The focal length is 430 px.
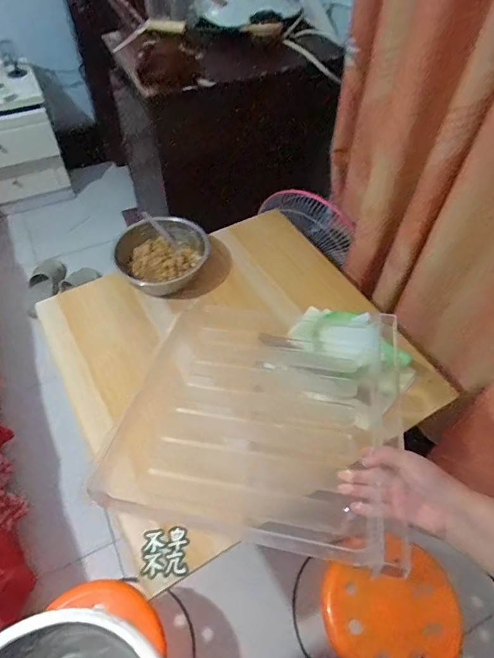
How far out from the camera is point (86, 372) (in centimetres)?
90.6

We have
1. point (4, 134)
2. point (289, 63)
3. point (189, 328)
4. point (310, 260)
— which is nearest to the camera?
point (189, 328)

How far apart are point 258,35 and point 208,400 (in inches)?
43.45

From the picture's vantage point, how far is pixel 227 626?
3.588ft

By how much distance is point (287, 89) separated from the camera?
1.281 meters

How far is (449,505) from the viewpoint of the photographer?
422 mm

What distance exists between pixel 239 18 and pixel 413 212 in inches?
32.36

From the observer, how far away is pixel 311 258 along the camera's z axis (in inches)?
43.35

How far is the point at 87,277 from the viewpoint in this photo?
1678 millimetres

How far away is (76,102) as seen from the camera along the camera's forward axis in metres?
2.058

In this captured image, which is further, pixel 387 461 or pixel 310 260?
pixel 310 260

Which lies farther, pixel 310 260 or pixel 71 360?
pixel 310 260

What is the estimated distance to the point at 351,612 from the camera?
0.867 metres

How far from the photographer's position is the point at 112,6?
4.655ft

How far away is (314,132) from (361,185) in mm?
273

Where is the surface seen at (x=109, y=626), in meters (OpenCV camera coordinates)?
(-0.155, 0.336, 0.482)

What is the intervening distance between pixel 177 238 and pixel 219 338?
44.3cm

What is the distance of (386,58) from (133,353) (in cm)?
82.3

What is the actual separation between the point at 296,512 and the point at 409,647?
1.945 ft

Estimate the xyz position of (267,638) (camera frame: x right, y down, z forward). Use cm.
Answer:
(5.2, 78.7, 108.5)

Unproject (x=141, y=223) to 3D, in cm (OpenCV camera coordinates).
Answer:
(-26.3, -26.3, 106.5)

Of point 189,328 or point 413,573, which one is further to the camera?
point 413,573

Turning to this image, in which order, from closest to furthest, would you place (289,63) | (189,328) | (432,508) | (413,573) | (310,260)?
(432,508) < (189,328) < (413,573) < (310,260) < (289,63)
